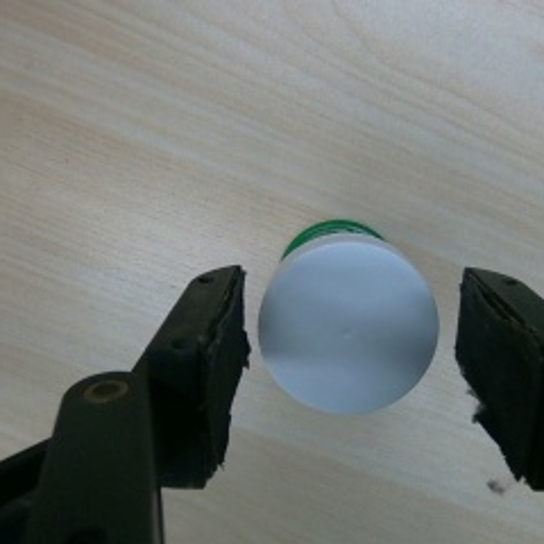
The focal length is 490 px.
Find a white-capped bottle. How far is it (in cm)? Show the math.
Location: (347, 325)
Edges: (311, 407), (387, 240)
Size in pixels = √((387 - 311)² + (407 - 240)²) = 183 px
Physical size ≈ 3.4 cm
Depth = focal length · physical size / size in pixels = 490 · 3.4 / 183 = 9.1 cm
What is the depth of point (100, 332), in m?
0.166
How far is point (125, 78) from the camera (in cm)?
15.1
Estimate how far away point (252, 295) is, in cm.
16.3
